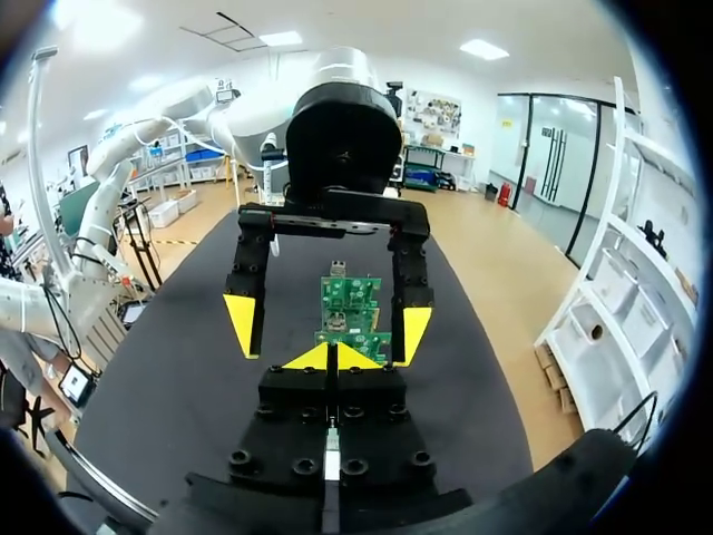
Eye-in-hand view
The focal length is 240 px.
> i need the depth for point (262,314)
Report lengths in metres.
0.141 m or so.
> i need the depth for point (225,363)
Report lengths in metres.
0.299 m or so.
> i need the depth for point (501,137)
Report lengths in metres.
3.485 m or so.
